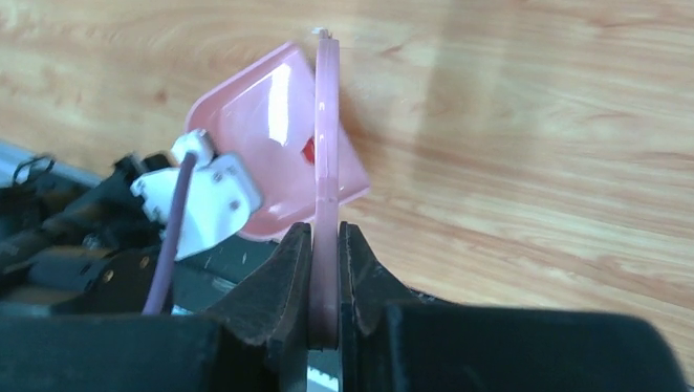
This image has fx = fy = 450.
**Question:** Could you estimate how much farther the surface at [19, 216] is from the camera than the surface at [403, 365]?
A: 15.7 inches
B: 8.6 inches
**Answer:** A: 15.7 inches

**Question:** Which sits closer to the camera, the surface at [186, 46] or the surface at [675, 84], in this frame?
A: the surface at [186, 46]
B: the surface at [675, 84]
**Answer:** B: the surface at [675, 84]

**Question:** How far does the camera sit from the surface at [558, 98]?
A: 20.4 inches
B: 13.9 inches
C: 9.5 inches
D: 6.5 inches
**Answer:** B: 13.9 inches

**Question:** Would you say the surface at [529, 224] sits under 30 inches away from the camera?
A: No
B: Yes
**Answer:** B: Yes

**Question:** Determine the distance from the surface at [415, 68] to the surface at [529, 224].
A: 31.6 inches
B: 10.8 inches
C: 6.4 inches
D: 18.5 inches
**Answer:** C: 6.4 inches

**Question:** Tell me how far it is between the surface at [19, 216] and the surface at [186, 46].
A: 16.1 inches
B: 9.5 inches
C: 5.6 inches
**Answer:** B: 9.5 inches

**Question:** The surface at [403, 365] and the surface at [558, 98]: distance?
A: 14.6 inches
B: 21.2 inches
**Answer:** A: 14.6 inches

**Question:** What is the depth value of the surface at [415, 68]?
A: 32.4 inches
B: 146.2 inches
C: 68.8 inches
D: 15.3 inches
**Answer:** D: 15.3 inches

